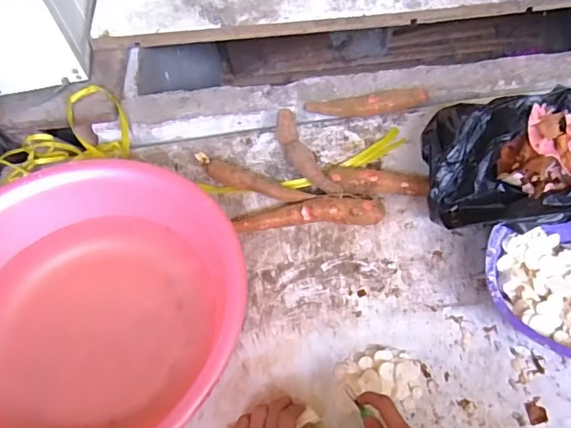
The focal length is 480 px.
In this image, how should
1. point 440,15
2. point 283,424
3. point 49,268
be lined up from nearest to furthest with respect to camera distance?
point 283,424 → point 49,268 → point 440,15

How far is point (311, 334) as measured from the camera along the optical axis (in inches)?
23.66

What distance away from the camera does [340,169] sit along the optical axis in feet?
2.366

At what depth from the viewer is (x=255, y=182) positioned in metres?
0.730

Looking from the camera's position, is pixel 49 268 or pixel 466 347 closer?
pixel 466 347

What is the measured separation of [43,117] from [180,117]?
236 mm

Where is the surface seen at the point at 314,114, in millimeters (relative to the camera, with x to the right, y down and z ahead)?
(53, -168, 849)

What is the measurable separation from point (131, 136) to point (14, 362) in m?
0.423

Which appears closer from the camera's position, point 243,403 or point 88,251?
point 243,403

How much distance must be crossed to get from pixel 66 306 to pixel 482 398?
0.551 meters

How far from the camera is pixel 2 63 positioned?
2.808 feet

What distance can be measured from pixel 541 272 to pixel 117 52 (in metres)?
0.808

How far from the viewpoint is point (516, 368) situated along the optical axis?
54.6 cm

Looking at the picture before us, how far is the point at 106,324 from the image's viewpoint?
2.100 ft

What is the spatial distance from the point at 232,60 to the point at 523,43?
100.5cm

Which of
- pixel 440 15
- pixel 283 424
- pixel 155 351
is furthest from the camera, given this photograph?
pixel 440 15

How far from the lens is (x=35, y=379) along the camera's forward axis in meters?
0.594

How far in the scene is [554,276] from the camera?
56.1 cm

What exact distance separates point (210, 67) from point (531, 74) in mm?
982

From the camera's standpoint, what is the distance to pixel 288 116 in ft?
2.584

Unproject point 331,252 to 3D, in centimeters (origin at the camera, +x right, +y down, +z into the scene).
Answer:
(6.7, 5.7, 67.5)

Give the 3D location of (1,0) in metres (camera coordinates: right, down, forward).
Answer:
(-0.420, -0.312, 0.772)

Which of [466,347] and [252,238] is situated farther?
[252,238]
